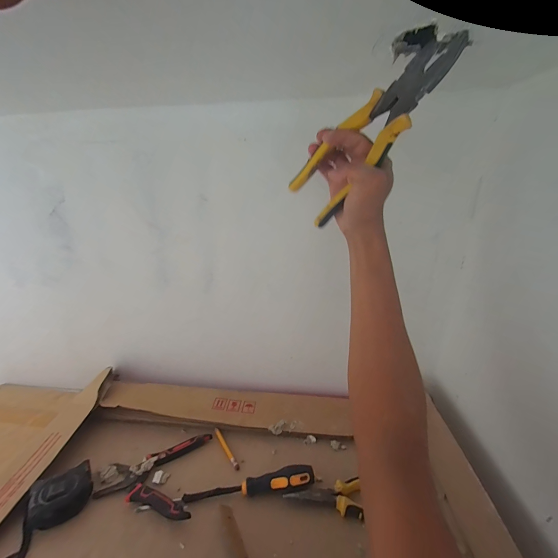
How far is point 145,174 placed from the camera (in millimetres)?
481

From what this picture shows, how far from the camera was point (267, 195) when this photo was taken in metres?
0.51

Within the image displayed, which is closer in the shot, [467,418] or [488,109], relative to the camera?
[488,109]

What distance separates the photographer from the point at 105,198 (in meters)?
0.50

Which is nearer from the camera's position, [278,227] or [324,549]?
[324,549]

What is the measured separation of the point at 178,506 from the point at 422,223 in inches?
23.64

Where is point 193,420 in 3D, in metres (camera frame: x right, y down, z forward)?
(-0.163, 0.272, 0.514)

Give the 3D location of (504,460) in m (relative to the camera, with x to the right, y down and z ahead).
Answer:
(0.313, 0.252, 0.371)

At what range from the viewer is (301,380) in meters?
0.56

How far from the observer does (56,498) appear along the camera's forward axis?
1.196ft

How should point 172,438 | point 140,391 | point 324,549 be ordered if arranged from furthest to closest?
point 140,391 → point 172,438 → point 324,549

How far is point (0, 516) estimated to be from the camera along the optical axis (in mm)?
353

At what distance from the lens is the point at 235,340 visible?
57.4cm

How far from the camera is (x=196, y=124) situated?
1.479ft

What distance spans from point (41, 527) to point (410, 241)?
28.54 inches

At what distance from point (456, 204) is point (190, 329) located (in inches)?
22.04

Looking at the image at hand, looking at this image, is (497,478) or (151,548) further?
(497,478)

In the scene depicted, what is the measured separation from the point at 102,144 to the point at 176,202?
144 mm

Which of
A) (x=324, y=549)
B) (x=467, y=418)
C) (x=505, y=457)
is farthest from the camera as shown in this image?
(x=467, y=418)

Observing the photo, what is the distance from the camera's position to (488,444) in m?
0.40

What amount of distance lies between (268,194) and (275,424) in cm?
42.8

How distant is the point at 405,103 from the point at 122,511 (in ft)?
2.04

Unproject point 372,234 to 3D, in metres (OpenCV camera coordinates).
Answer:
(0.105, -0.050, 0.303)
